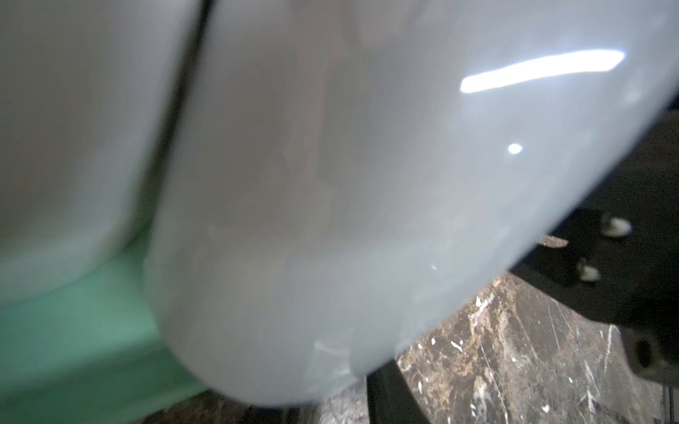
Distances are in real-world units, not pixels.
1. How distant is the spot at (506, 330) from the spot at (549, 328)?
Estimated: 3.0 inches.
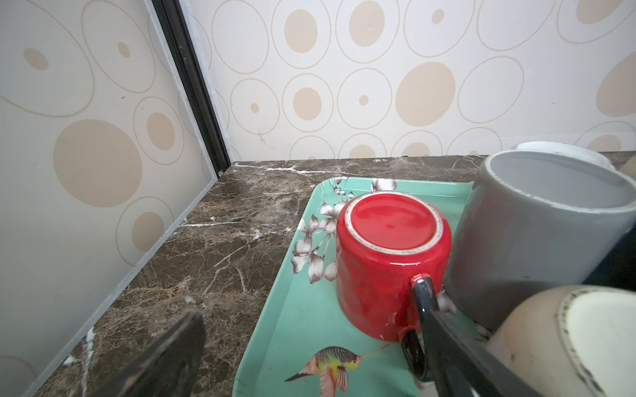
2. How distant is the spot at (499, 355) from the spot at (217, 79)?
Estimated: 20.7 inches.
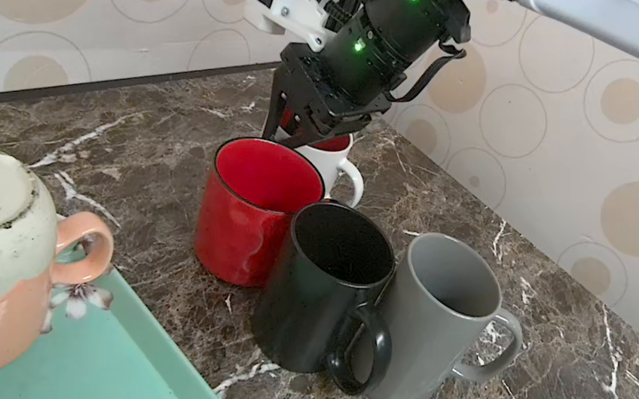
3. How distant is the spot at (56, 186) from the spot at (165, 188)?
Estimated: 3.1 inches.
